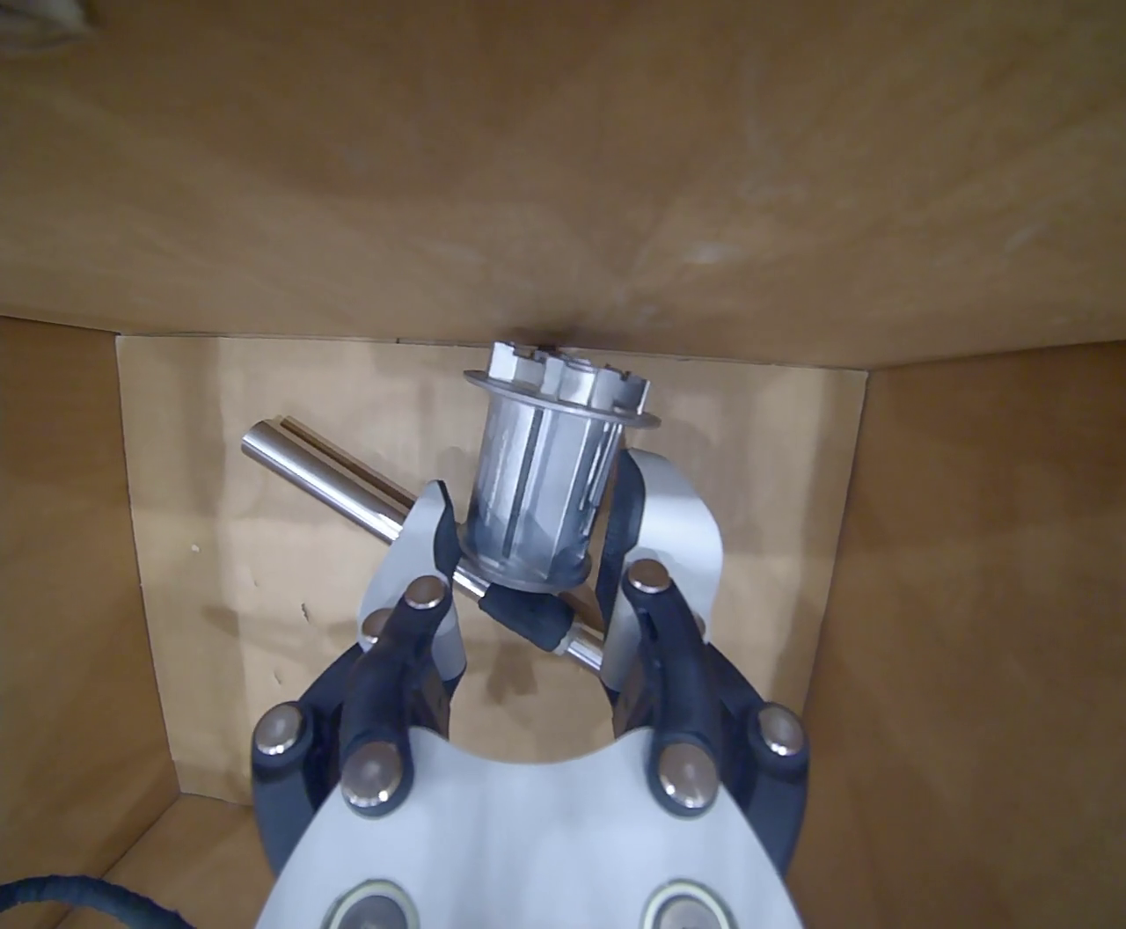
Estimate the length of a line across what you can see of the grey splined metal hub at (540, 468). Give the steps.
Actual span ~ 6.5 cm
Opposite edges: (506, 588), (573, 357)
Span in pixels = sqrt((573 - 506)**2 + (588 - 357)**2) = 241 px
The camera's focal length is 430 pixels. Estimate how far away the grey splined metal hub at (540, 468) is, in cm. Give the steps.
Distance = focal length * actual span / span in pixels = 430 * 6.5 / 241 = 11.6 cm
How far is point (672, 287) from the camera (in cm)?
7.4
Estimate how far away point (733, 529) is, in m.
0.162
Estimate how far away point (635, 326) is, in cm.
10.7
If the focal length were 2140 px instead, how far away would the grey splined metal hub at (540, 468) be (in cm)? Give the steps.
Distance = focal length * actual span / span in pixels = 2140 * 6.5 / 241 = 57.7 cm
